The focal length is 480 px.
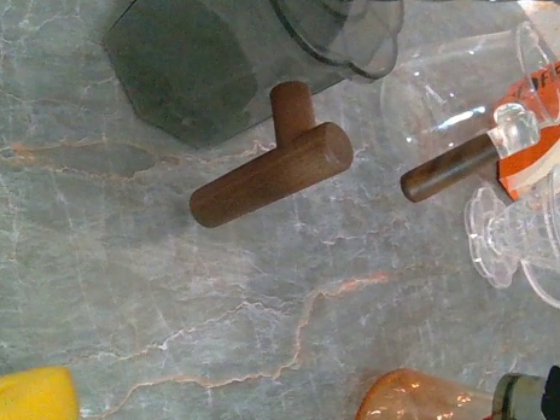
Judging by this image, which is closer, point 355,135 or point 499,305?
point 355,135

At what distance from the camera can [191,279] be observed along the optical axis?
0.745 ft

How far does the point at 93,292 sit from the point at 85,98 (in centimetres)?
8.4

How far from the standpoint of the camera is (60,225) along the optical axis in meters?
0.192

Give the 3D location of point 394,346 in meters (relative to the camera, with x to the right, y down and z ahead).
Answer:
(0.079, 0.094, 0.322)

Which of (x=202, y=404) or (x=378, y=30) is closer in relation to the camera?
(x=378, y=30)

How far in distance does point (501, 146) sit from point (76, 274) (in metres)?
0.252

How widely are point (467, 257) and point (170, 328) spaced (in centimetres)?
30.2

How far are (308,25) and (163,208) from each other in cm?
10.9

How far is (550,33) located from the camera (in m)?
0.777

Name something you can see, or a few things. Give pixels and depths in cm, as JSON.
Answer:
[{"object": "orange-and-white filter packet", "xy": [558, 87], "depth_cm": 35.2}]

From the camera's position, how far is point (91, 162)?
0.206 m

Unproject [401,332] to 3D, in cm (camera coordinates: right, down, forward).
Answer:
(8.6, 8.7, 33.1)

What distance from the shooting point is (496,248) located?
0.439 meters

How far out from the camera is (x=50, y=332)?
7.15 inches

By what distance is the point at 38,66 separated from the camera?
200mm

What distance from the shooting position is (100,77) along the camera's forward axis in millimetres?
218

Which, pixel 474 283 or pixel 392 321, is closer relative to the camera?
pixel 392 321
